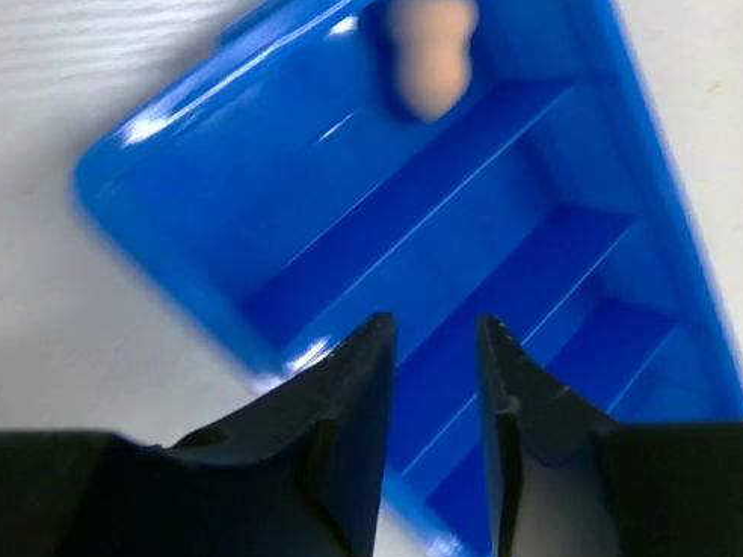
Looking at this frame, should the TCP go left to align with the blue tray near 277,192? (yes/no)
Answer:
Yes.
What's the remaining forward stroke to the blue tray near 277,192? (in centimetres) Number only.
Answer:
10.1
